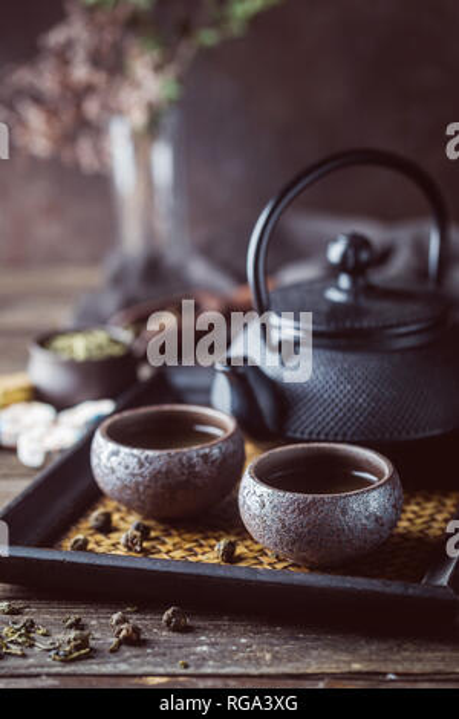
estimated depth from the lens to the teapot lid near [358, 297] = 729mm.
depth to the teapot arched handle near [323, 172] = 706mm.
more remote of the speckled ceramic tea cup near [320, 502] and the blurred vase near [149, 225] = The blurred vase.
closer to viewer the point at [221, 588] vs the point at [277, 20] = The point at [221, 588].
